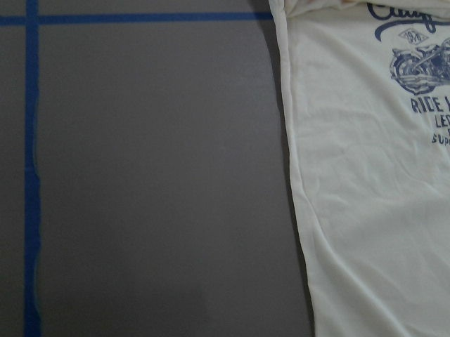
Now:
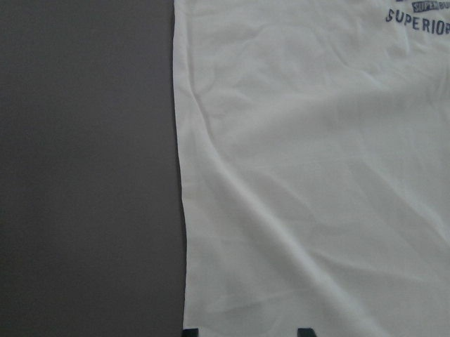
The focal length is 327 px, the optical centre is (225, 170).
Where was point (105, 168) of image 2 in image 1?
[247, 260]
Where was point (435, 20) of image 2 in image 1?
out of view
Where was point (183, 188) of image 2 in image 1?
[308, 276]
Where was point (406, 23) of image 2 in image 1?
[445, 144]
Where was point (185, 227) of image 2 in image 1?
[314, 308]
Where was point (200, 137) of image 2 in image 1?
[315, 234]
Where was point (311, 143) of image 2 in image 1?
[395, 237]
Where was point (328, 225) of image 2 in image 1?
[414, 302]
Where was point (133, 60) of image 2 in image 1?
[259, 170]
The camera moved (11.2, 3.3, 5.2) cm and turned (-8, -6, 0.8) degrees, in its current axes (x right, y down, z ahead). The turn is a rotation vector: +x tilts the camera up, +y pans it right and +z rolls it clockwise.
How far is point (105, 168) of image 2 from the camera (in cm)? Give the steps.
Same point in image 1: (247, 260)
Lens distortion: small
Corrected for the turn = (247, 260) rotated by (8, 6, -0.8) degrees = (282, 213)
Shift in x = 282 − 105 = 177 px
Pixels from centre = 282 − 225 = 57 px
Depth = (focal length × move right − pixels from centre × move ahead) / shift = (327 × 11.2 − 57 × 5.2) / 177 = (3662.4 − 296.4) / 177 = 3366 / 177 = 19.0 cm
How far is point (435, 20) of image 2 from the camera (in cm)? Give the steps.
Same point in image 1: out of view, so can't triangulate
Depth by eye ≈ 22.6 cm
